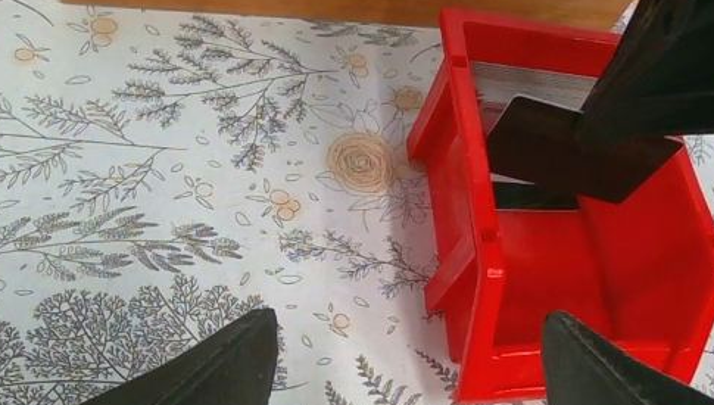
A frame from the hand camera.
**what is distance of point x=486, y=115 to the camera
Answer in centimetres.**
Looks like 32.2 centimetres.

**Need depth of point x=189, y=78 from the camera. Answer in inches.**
Depth: 14.0 inches.

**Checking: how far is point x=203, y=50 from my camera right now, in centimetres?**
36.8 centimetres.

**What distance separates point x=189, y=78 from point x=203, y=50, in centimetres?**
Somewhere around 2.2 centimetres.

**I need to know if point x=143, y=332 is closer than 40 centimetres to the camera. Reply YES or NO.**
YES

